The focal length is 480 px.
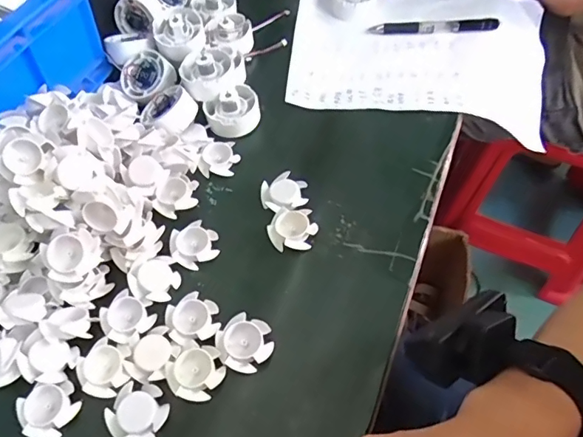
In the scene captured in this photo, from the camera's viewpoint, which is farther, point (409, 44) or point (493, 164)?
point (493, 164)

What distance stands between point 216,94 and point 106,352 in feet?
0.848

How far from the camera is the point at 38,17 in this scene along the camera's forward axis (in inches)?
16.55

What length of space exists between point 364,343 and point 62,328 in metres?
0.220

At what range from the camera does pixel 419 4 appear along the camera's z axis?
0.595m

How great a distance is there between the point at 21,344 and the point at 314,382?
21.4 cm

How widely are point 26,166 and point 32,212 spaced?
0.037 meters

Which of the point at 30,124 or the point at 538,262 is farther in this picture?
the point at 538,262

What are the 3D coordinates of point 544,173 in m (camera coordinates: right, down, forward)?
(0.697, -0.124, 1.387)

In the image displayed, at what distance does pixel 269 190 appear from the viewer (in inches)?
16.78

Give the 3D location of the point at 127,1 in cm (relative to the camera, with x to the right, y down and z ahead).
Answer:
(-18.4, -24.3, 52.9)

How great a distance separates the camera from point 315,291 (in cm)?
38.5

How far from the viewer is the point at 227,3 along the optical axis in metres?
0.579

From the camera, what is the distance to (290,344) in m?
0.360

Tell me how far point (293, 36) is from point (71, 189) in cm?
31.8

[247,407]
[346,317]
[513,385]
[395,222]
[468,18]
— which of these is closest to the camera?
[513,385]

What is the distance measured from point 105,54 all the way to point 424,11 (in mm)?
376

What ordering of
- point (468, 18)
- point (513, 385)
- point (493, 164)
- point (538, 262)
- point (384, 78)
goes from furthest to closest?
point (538, 262) → point (493, 164) → point (468, 18) → point (384, 78) → point (513, 385)

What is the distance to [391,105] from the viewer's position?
499mm

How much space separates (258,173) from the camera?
0.450m

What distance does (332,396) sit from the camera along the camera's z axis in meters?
0.341

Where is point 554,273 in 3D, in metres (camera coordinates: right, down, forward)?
(0.581, 0.122, 1.113)

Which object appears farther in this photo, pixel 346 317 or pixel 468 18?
pixel 468 18
